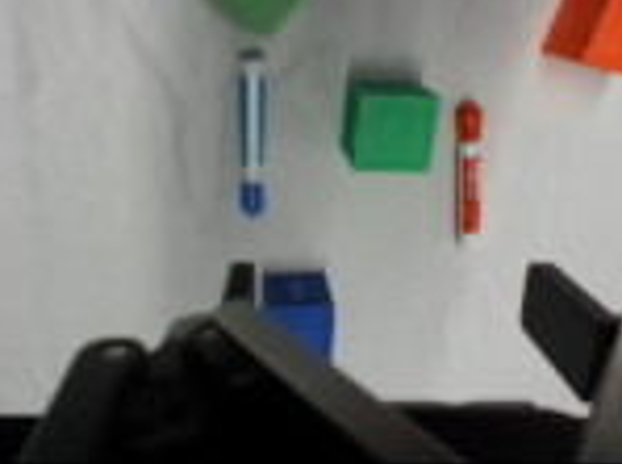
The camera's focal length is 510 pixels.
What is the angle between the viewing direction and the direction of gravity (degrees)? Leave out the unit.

25

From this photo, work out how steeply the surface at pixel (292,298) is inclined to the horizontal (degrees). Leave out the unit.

90

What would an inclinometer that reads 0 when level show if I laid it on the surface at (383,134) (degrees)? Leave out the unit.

1

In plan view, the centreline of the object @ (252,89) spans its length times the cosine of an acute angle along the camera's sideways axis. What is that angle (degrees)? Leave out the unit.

87

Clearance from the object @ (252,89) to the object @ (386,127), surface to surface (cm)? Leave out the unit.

5.7

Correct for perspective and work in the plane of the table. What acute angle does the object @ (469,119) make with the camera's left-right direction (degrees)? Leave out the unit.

84

